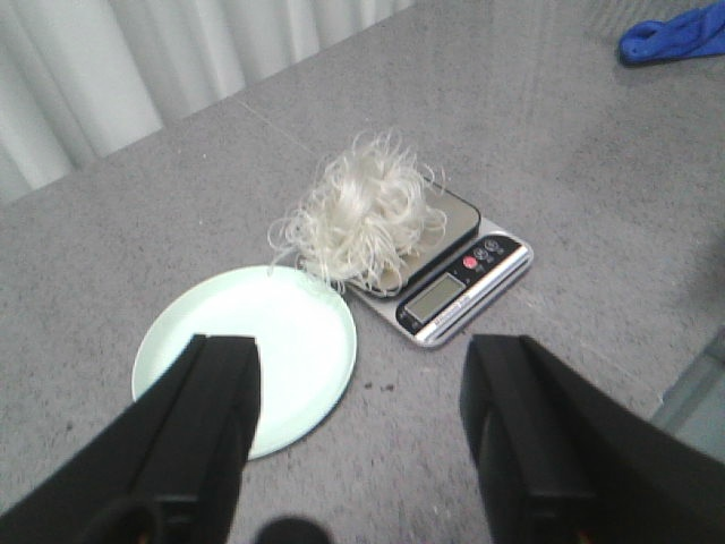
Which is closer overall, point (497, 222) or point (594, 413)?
point (594, 413)

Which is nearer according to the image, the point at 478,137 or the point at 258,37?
the point at 478,137

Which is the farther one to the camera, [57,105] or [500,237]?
[57,105]

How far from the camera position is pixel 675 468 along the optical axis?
0.226 feet

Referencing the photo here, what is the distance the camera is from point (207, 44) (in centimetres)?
72.4

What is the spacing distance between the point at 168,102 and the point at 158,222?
0.717ft

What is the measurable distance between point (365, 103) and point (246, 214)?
0.794 feet

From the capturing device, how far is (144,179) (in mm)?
668

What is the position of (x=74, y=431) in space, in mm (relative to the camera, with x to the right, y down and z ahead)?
(-230, 146, 445)

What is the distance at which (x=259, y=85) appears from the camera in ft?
2.613

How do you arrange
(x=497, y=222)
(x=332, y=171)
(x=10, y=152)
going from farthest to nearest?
(x=10, y=152) > (x=497, y=222) > (x=332, y=171)

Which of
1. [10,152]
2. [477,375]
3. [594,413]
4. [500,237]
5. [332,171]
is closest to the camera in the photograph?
[594,413]

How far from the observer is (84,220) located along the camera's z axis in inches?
24.69

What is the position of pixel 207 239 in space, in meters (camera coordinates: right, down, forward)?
(-0.163, -0.007, 0.583)

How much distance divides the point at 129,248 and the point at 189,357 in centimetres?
53.1

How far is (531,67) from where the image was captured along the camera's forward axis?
29.75 inches

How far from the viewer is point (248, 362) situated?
4.03 inches

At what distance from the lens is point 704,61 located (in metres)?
0.724

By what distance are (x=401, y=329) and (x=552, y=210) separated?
220mm

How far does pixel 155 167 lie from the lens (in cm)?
68.4

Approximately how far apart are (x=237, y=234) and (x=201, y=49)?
0.296 meters

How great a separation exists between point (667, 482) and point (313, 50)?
84.8cm

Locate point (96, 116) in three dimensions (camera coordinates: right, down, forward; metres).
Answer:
(-0.331, -0.162, 0.695)
